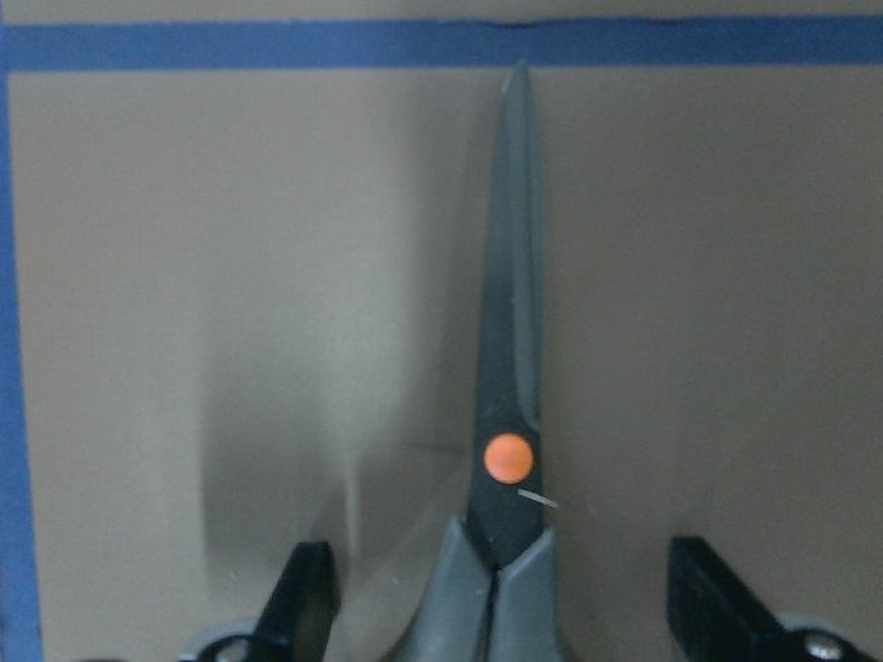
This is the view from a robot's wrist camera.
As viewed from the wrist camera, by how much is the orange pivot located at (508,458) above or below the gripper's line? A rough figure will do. up by 3 centimetres
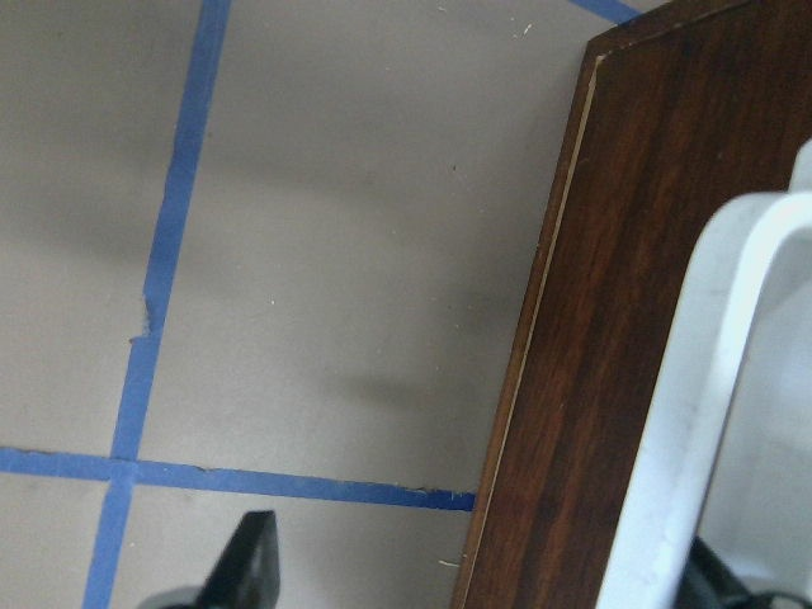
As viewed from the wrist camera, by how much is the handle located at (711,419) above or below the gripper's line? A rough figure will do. up by 4 centimetres
